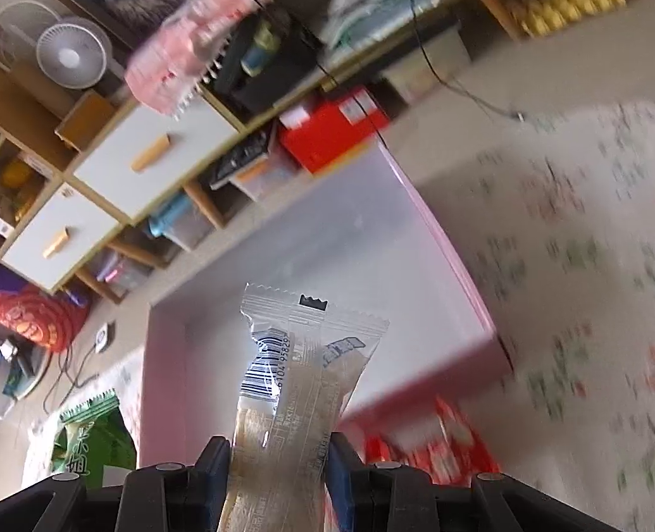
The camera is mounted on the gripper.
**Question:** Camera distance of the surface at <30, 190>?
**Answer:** Estimated at 109.9 cm.

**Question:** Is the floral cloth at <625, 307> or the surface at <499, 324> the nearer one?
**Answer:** The nearer one is the floral cloth at <625, 307>.

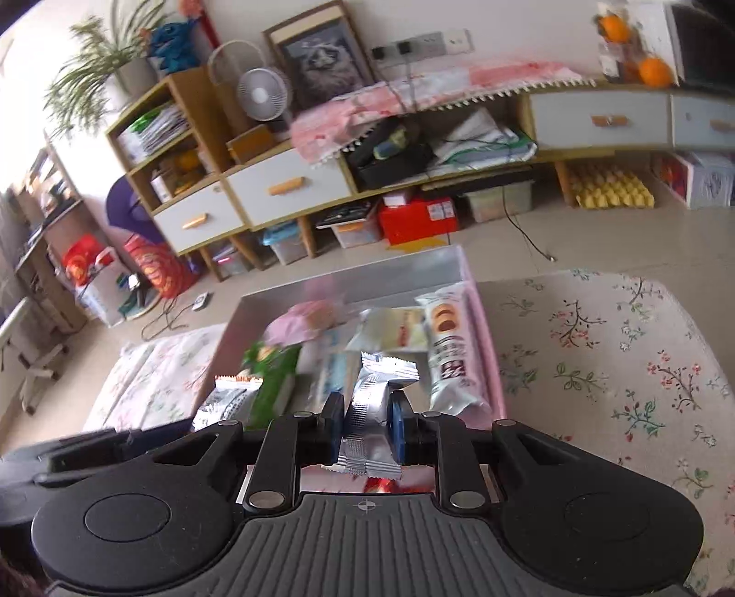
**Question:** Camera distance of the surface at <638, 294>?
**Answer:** Estimated at 24.6 cm.

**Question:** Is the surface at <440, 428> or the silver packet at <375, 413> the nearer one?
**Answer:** The nearer one is the surface at <440, 428>.

